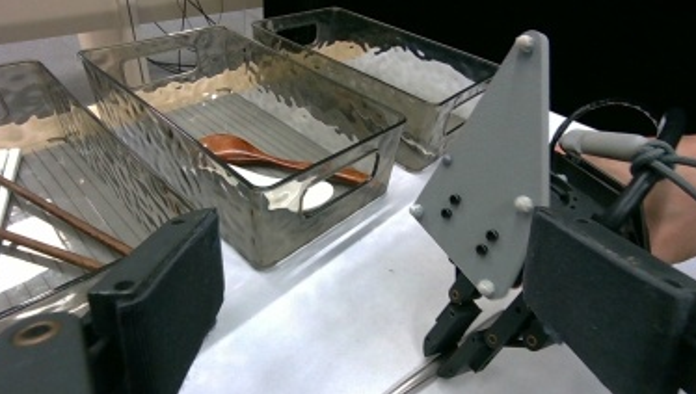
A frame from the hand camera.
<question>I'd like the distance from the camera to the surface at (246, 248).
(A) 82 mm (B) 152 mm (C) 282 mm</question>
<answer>(C) 282 mm</answer>
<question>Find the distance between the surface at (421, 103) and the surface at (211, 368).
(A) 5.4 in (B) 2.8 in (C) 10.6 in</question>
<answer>(C) 10.6 in</answer>
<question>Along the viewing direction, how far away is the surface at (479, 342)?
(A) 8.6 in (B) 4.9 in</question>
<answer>(A) 8.6 in</answer>
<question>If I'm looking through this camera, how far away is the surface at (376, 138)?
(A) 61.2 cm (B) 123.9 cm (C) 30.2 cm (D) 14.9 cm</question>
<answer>(C) 30.2 cm</answer>
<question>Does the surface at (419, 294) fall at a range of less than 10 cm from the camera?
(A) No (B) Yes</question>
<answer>(A) No</answer>
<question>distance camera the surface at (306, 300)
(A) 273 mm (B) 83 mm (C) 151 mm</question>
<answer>(A) 273 mm</answer>
